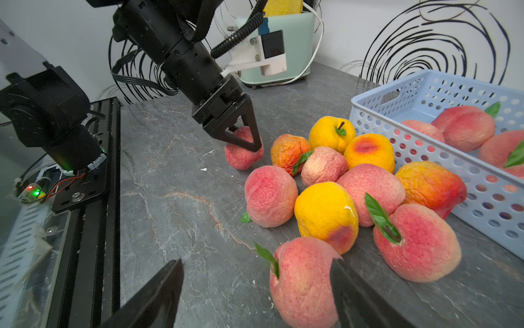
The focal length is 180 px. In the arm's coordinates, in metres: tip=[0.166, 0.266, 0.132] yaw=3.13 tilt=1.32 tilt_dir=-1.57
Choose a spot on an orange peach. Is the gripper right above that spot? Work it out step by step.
Orange peach: at (435, 188)
Spot straight below the gripper: (266, 324)
Offset right in the picture ≈ 0.195 m
Offset up in the picture ≈ 0.098 m
Picture right, in the arm's axes = (cos(yaw), sin(yaw)) = (cos(3.13), sin(3.13)) = (-1.000, 0.012)
Picture up, in the arm's axes = (-sin(yaw), cos(yaw)) = (-0.012, -1.000)
Move = offset right * picture right + offset up * picture up = 0.195 * (-1.000, 0.012) + 0.098 * (-0.012, -1.000) = (-0.196, -0.096) m
Goal = tip + move = (0.166, 0.266) + (-0.196, -0.096) = (-0.030, 0.170) m
Length of the move = sqrt((-0.196)^2 + (-0.096)^2) = 0.218 m
Lined up (within 0.02 m)? 0.218 >= 0.02, so no
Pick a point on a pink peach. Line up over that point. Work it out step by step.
Pink peach: at (270, 188)
Spot straight below the gripper: (266, 324)
Offset right in the picture ≈ 0.011 m
Offset up in the picture ≈ 0.098 m
Picture right, in the arm's axes = (cos(yaw), sin(yaw)) = (cos(3.13), sin(3.13)) = (-1.000, 0.012)
Picture up, in the arm's axes = (-sin(yaw), cos(yaw)) = (-0.012, -1.000)
Move = offset right * picture right + offset up * picture up = 0.011 * (-1.000, 0.012) + 0.098 * (-0.012, -1.000) = (-0.012, -0.098) m
Goal = tip + move = (0.166, 0.266) + (-0.012, -0.098) = (0.154, 0.168) m
Length of the move = sqrt((-0.012)^2 + (-0.098)^2) = 0.099 m
Lined up before the move (within 0.02 m)? 0.099 >= 0.02, so no
